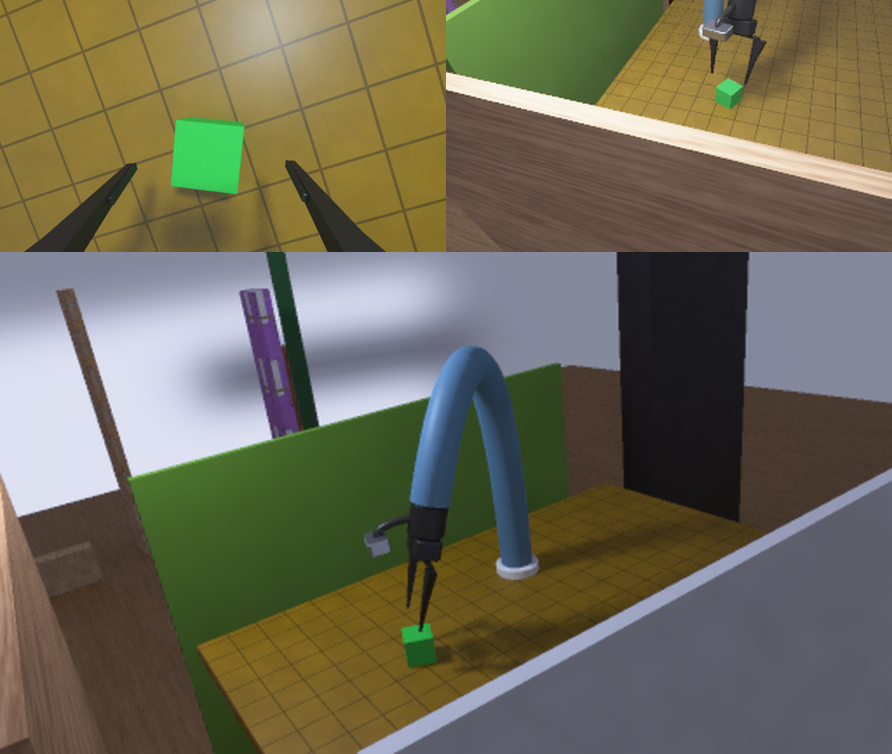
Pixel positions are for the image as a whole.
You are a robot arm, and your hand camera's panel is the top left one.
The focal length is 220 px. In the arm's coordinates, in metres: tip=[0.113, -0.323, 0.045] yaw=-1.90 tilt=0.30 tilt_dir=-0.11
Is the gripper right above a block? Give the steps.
Block: pixel (207, 154)
Spot straight below the gripper: (215, 156)
Error right in the picture ≈ -0.006 m
Error up in the picture ≈ 0.001 m
Picture right, in the arm's axes = (cos(yaw), sin(yaw)) = (cos(-1.90), sin(-1.90)) = (-0.323, -0.946)
Picture up, in the arm's axes = (-sin(yaw), cos(yaw)) = (0.946, -0.323)
Move = error right · picture right + error up · picture up = -0.006 · (-0.323, -0.946) + 0.001 · (0.946, -0.323) = (0.003, 0.005) m
Goal = tip + move = (0.113, -0.323) + (0.003, 0.005) = (0.116, -0.318) m
Length of the move = √(0.003² + 0.005²) = 0.006 m
Lined up (within 0.02 m)? 0.006 < 0.02, so yes
